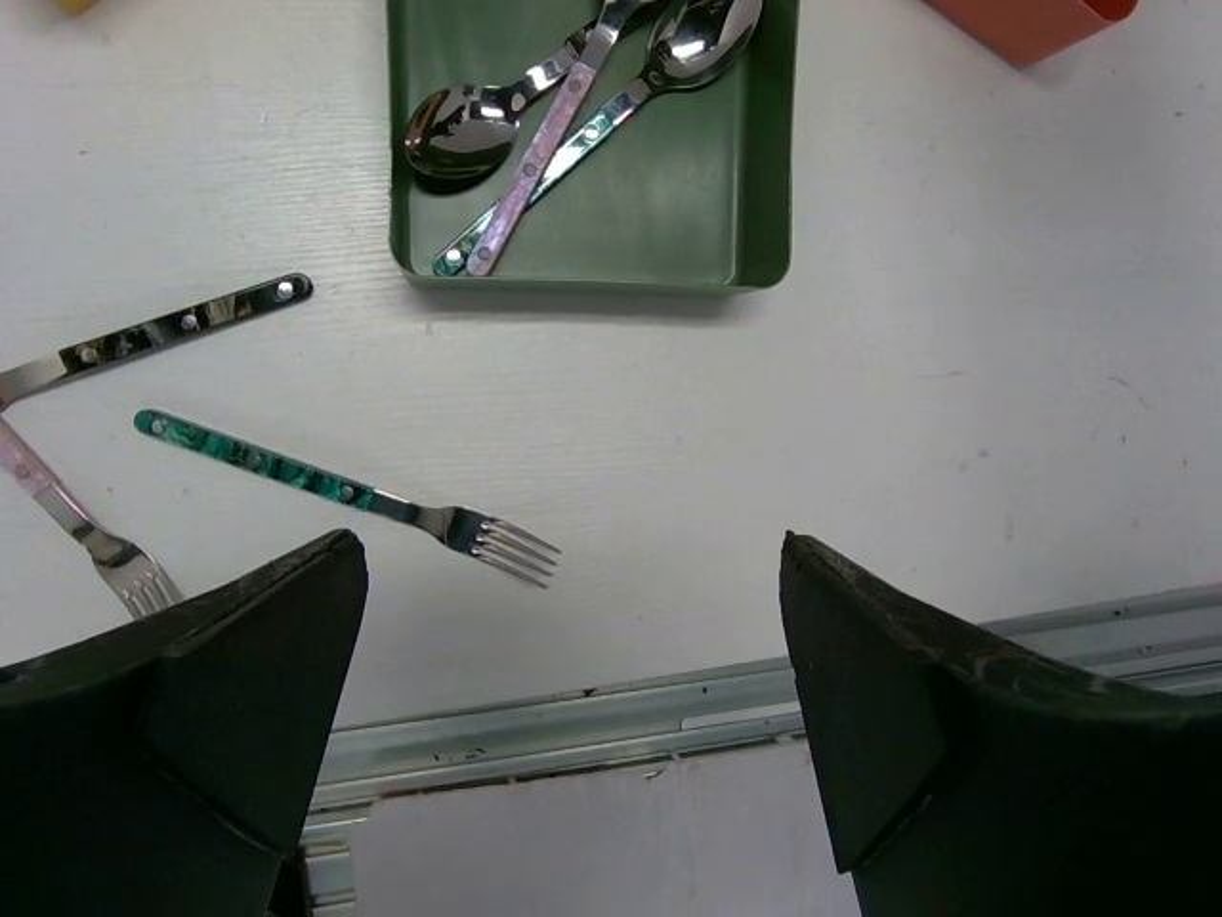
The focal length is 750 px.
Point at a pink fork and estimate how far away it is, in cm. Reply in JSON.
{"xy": [77, 518], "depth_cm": 35.7}
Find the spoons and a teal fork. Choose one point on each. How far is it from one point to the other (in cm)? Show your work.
Spoons: pixel (453, 130), depth ≈ 34.5 cm
Teal fork: pixel (346, 488), depth ≈ 37.4 cm
Offset across the image ≈ 17.6 cm
Depth offset = 37.4 − 34.5 = 2.9 cm
Straight-line distance = √(offset across the image² + depth offset²) = √(17.6² + 2.9²) = 17.8 cm
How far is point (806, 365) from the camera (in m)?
0.420
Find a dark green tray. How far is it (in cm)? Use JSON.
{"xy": [707, 213], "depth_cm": 39.8}
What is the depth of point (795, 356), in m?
0.418
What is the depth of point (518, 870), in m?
0.420
